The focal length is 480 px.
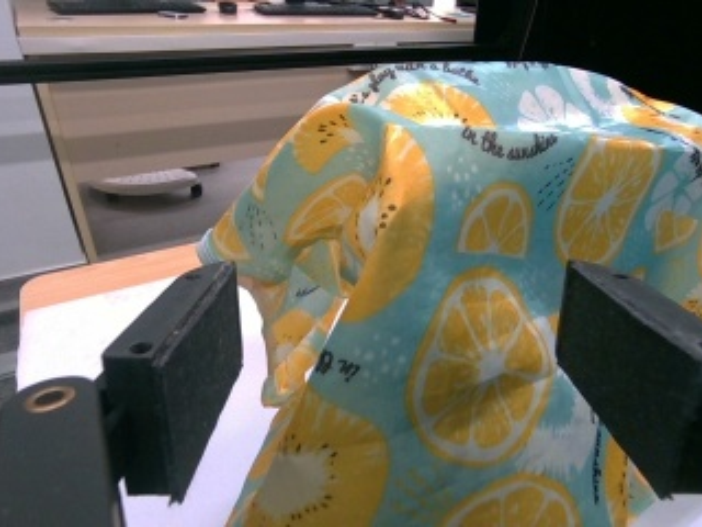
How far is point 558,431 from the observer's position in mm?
135

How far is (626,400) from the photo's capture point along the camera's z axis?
3.11 inches

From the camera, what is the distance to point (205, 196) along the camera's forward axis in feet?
6.639

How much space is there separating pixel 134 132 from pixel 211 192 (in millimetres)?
681

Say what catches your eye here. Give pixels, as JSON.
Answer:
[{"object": "cloth", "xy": [501, 286]}]

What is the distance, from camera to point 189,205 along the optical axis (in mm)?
1952

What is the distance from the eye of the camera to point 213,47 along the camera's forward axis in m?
1.302

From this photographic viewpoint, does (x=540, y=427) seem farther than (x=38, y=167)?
No

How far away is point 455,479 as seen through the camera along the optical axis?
0.124m

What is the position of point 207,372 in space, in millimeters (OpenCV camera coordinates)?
(-26, 20, 87)

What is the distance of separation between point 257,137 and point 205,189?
60.9cm

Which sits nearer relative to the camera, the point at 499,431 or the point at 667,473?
the point at 667,473

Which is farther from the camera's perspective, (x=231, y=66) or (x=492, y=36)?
(x=492, y=36)

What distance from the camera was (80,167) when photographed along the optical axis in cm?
135.3

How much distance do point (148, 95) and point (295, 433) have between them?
4.788 ft

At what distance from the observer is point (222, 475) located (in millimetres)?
320

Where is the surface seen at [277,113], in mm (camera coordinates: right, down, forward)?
(-241, -493, 1556)

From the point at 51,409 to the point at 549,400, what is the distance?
0.396 ft
